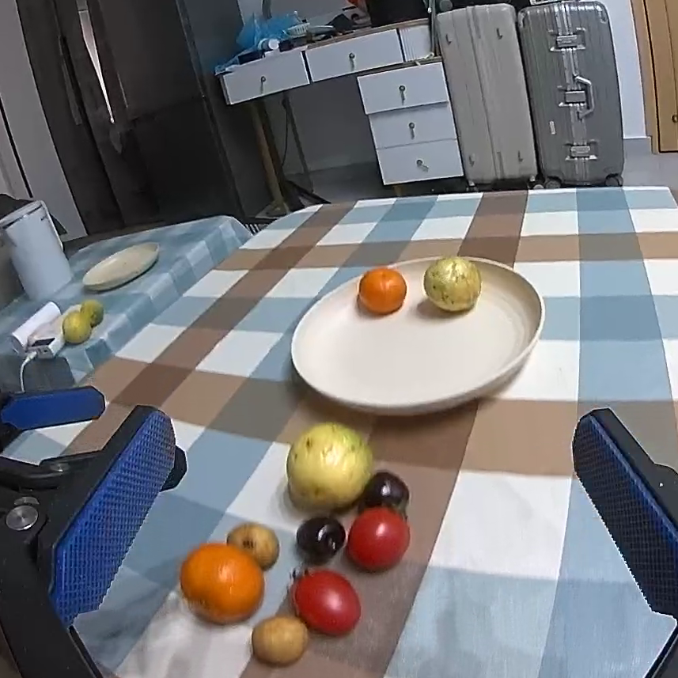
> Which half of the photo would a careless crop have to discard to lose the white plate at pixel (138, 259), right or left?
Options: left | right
left
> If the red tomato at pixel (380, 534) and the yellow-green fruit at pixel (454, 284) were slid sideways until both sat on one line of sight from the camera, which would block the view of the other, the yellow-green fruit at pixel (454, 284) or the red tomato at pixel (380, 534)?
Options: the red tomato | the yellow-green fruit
the red tomato
